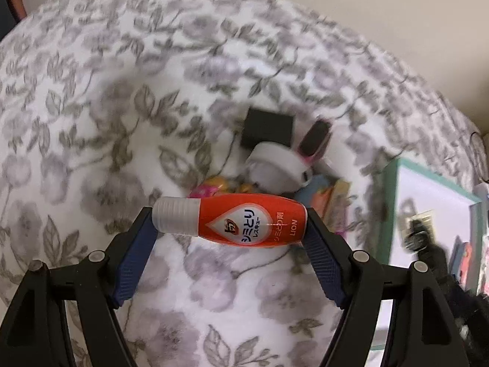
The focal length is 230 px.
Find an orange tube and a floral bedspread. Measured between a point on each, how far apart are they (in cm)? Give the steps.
Orange tube: pixel (240, 220), depth ≈ 10.0 cm
Floral bedspread: pixel (115, 97), depth ≈ 25.1 cm
Offset across the image ≈ 17.3 cm
Depth offset = 25.1 - 10.0 = 15.1 cm
Straight-line distance = √(offset across the image² + depth offset²) = √(17.3² + 15.1²) = 23.0 cm
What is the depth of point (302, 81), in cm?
28.7
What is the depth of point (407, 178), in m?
0.240
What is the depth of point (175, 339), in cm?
15.2
